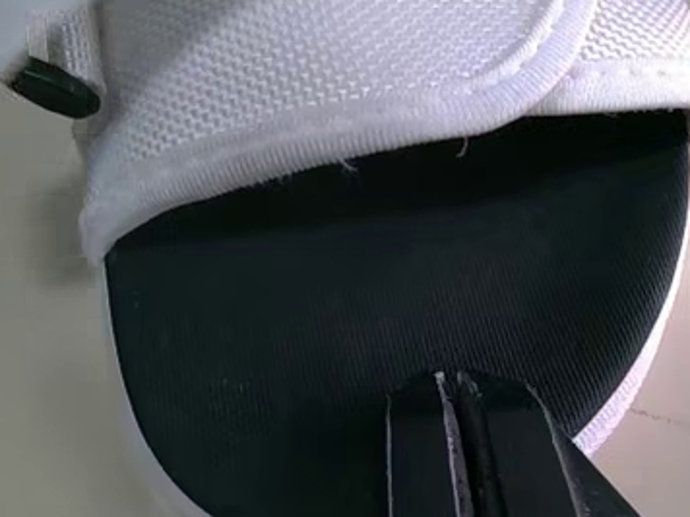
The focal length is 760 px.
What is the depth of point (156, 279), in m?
0.12
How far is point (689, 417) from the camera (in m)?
0.11
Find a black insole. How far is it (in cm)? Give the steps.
Pixel: (510, 252)
Opposite edges: (133, 407), (677, 251)
Size in pixels = √((677 − 133)² + (407 − 251)²) = 566 px
Physical size ≈ 8.4 cm
Depth = focal length × physical size ÷ size in pixels = 760 × 8.4 ÷ 566 = 11.3 cm
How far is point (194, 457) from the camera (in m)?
0.11
